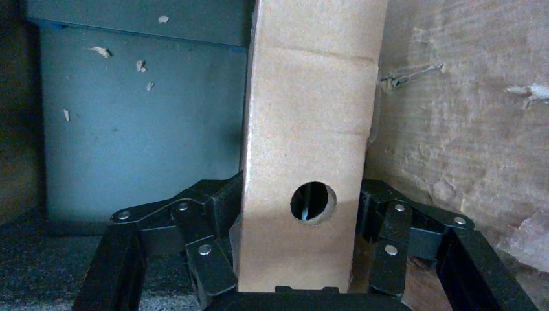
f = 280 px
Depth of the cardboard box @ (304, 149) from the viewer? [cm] 12.0 cm
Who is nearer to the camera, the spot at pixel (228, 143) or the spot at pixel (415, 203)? the spot at pixel (415, 203)
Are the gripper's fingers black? Yes, the gripper's fingers are black.
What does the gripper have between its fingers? It has a light brown cardboard piece, which looks like a narrow box, between its fingers.
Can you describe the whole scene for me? A black two-fingered gripper is positioned around a tan cardboard object with a round hole in it. To the left is a dark teal, flat-looking surface with a few pale scraps on it, and to the right is a worn, torn brown cardboard surface. A dark, speckled surface shows at the lower left.
